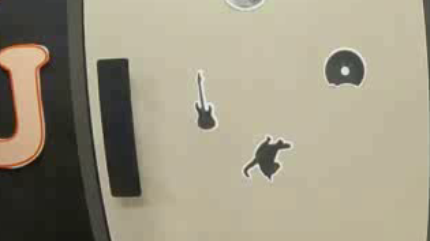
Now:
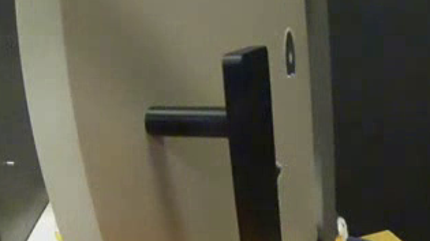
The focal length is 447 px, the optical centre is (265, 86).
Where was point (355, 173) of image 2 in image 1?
hidden
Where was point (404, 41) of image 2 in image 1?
out of view
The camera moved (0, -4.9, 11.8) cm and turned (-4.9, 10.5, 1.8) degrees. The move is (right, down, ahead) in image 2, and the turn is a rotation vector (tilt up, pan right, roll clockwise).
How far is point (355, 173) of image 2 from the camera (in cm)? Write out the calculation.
Match in image 1: hidden, so can't triangulate
Estimated depth ≈ 102.5 cm
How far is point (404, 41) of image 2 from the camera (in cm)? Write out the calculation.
Match in image 1: out of view, so can't triangulate
Estimated depth ≈ 101.6 cm
